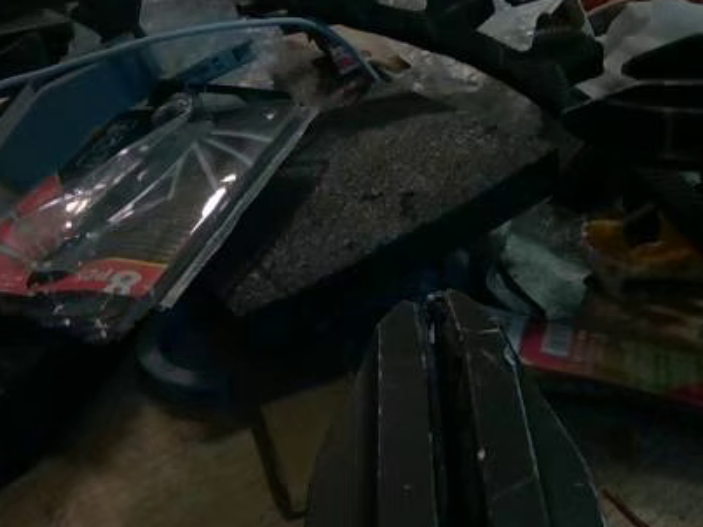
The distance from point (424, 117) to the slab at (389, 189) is 6.1 cm.
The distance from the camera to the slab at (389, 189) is 27.2 cm.
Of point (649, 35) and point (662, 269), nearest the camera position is point (662, 269).
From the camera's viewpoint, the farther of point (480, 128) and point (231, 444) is point (480, 128).
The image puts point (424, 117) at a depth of 31.8 cm.
